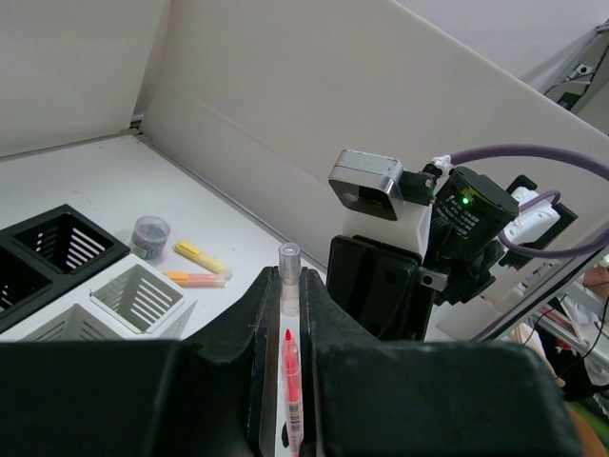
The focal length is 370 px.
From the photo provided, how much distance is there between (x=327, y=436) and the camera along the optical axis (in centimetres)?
3.0

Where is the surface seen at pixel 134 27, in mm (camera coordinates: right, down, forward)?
(-353, -423, 754)

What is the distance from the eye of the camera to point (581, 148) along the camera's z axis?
2.199 feet

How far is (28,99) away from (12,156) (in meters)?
0.111

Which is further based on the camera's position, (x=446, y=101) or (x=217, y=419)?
(x=446, y=101)

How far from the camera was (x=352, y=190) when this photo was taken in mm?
225

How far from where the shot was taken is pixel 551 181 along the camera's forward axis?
0.721 meters

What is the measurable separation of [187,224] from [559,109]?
741 millimetres

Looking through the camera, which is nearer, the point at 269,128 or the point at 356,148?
the point at 356,148

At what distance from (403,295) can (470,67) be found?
0.631 meters

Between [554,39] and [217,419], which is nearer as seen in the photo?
[217,419]

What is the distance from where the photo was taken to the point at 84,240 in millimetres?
489

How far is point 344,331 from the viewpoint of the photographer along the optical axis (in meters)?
0.083

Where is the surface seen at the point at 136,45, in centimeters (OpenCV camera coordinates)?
(-36.4, -40.3, 78.7)

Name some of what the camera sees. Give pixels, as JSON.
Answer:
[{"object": "clear-ended pen", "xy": [290, 287]}]

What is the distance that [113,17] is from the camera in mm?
699

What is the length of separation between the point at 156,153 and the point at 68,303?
0.605 meters

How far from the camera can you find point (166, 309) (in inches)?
19.20
